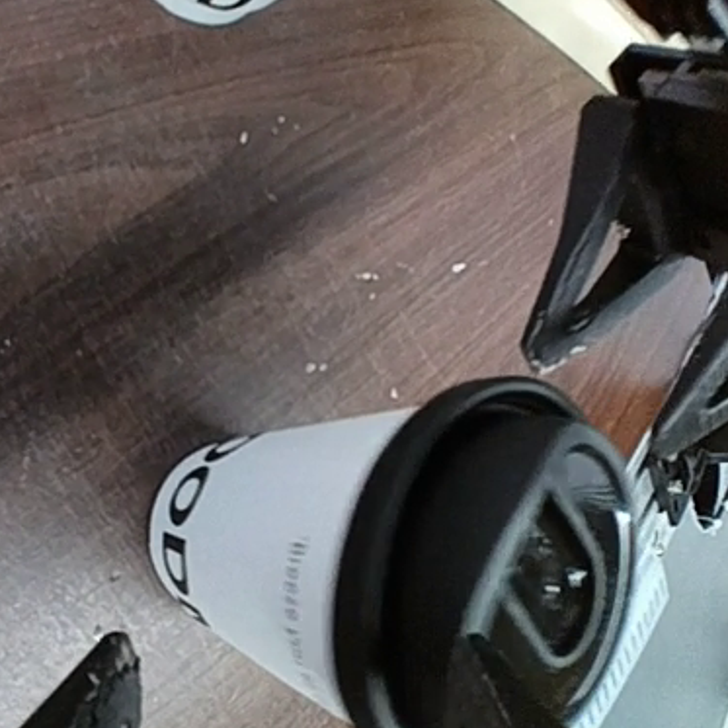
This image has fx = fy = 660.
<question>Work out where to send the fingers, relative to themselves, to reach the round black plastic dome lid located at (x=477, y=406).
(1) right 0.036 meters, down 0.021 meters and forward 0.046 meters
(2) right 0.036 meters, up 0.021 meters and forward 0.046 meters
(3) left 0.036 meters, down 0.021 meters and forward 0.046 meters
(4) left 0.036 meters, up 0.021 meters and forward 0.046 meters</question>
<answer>(2) right 0.036 meters, up 0.021 meters and forward 0.046 meters</answer>
